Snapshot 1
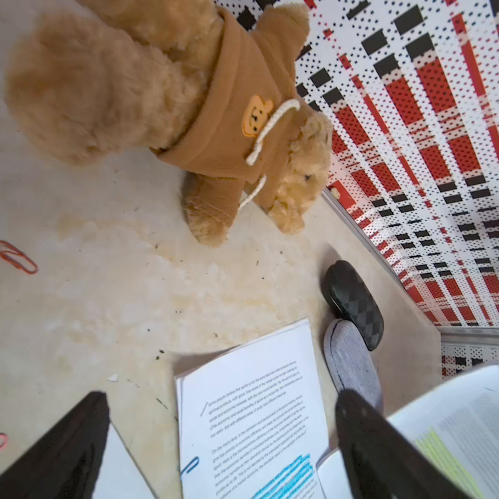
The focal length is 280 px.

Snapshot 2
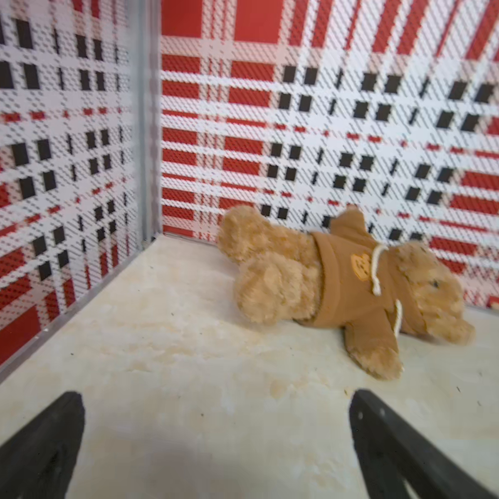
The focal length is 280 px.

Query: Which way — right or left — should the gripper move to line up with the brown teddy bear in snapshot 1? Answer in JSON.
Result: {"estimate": "left"}
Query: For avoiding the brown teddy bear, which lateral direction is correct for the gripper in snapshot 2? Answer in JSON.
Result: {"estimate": "left"}
